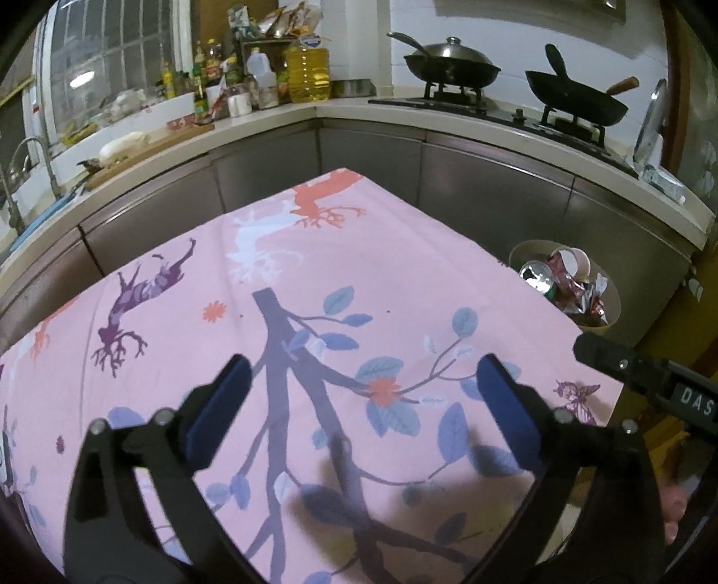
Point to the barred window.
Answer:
(108, 50)

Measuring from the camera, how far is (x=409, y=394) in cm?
21.3

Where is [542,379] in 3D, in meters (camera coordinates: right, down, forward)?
(0.173, 0.091, 0.213)

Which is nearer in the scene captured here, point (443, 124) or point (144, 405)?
point (144, 405)

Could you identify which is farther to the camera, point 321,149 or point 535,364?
point 321,149

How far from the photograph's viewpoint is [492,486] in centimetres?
15.3

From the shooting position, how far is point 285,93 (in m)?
0.862

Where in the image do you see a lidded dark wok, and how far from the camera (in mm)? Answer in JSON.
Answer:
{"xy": [451, 68], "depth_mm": 560}

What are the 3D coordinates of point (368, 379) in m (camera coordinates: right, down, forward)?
(0.005, 0.080, 0.224)

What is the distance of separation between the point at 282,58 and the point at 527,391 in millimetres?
1265

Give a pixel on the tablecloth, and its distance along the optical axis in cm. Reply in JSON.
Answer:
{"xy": [314, 288], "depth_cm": 30.0}

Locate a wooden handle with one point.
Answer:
(623,86)

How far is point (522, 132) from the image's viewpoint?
0.455 m

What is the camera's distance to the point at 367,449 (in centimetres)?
18.1

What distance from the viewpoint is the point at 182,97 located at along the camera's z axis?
0.729 m

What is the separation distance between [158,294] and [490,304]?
1.348 ft

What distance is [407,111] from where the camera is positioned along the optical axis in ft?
1.915

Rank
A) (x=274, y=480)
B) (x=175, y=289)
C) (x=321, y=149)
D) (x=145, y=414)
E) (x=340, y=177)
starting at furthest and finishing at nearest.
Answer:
(x=321, y=149), (x=340, y=177), (x=175, y=289), (x=145, y=414), (x=274, y=480)

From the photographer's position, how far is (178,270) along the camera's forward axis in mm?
330

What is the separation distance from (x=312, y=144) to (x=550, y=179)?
27.95 inches

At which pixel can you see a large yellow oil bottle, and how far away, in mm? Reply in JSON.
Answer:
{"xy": [308, 72], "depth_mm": 811}

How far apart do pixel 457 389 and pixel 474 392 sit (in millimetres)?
16
